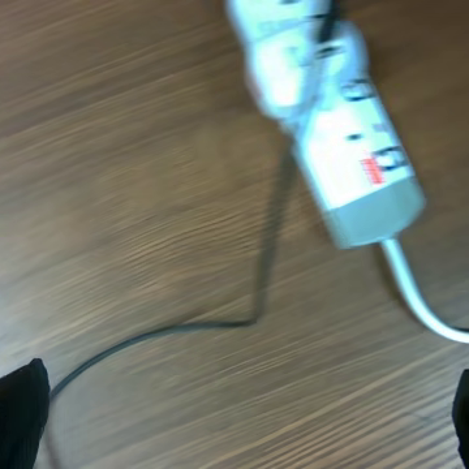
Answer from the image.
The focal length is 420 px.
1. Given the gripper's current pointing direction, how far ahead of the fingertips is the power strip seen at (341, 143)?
Moving straight along its axis, the tool tip reaches the level of the power strip seen at (341, 143) after 8.5 inches.
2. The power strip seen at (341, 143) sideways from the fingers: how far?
Taken left-right from the claw, the power strip seen at (341, 143) is located 2.3 inches to the right.
